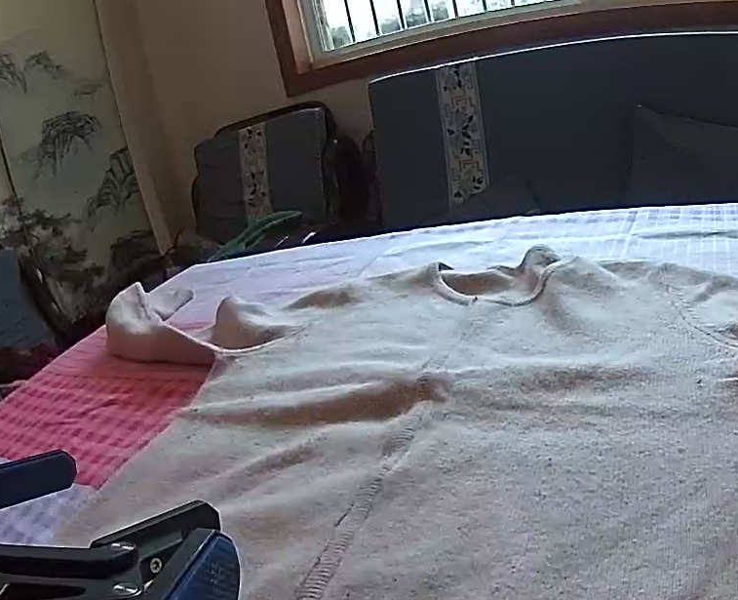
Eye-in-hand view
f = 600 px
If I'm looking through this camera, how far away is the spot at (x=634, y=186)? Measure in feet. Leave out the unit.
4.2
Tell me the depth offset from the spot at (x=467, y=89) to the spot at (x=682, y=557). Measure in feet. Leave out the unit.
-4.2
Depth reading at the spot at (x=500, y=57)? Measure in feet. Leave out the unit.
4.8
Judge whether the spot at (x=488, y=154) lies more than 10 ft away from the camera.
no
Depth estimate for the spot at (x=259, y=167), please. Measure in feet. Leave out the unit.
6.2
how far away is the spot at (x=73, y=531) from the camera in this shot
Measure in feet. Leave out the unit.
1.2
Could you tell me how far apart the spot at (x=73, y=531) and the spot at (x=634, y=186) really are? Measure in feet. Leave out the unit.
4.3
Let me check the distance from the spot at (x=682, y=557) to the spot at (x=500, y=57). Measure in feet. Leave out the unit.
4.8
